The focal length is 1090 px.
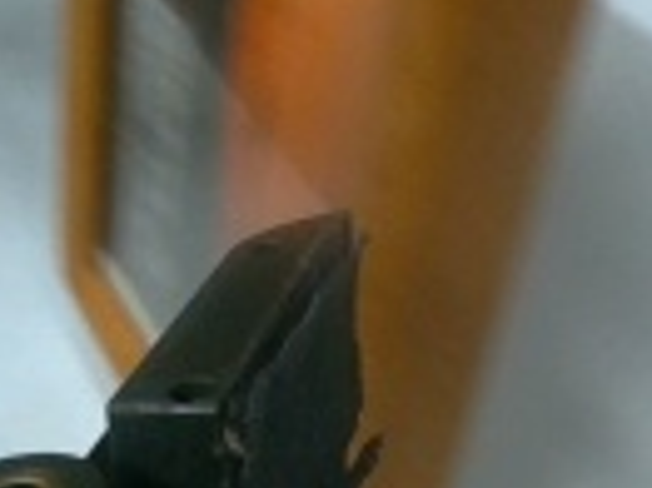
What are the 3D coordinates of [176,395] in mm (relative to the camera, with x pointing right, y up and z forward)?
(-9, -10, 71)

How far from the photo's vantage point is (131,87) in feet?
0.697

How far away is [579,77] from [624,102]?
0.051ft

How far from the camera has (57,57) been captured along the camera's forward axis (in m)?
0.338

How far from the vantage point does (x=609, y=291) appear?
0.226 meters

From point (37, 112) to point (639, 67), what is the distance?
0.548ft

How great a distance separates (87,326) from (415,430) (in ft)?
0.403

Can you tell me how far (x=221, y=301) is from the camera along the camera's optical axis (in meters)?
0.084

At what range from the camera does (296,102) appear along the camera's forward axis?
15.5 cm

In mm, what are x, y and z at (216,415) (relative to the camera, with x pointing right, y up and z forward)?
(-6, -11, 69)

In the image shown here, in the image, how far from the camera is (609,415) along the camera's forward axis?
206mm

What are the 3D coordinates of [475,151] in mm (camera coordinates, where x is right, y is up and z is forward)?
(19, 11, 132)

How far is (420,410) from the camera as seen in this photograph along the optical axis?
0.491 ft

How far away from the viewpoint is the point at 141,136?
21.1cm

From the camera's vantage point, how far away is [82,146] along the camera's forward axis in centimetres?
23.3
